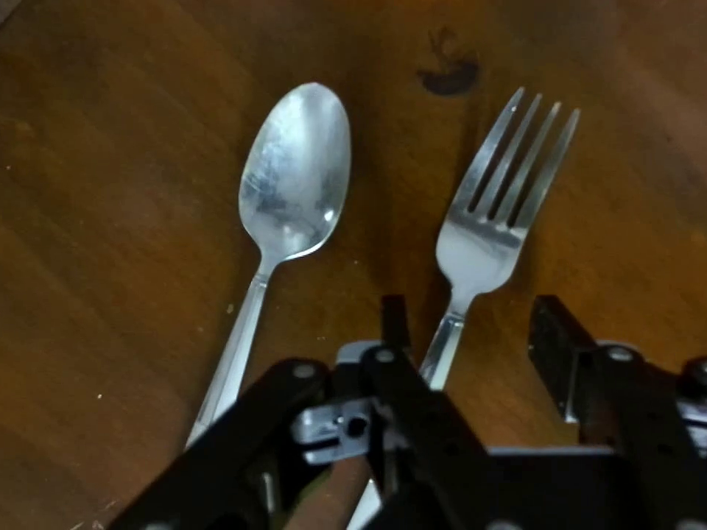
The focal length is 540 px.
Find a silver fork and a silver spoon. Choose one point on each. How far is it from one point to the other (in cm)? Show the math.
Silver fork: pixel (484, 229), depth ~ 17.7 cm
Silver spoon: pixel (295, 177), depth ~ 16.8 cm
Gap across the image ~ 6.3 cm
Depth gap = 17.7 - 16.8 = 0.9 cm
Distance = sqrt(gap across the image**2 + depth gap**2) = sqrt(6.3**2 + 0.9**2) = 6.4 cm
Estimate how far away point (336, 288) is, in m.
0.18
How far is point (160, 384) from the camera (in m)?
0.18
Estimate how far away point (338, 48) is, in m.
0.18
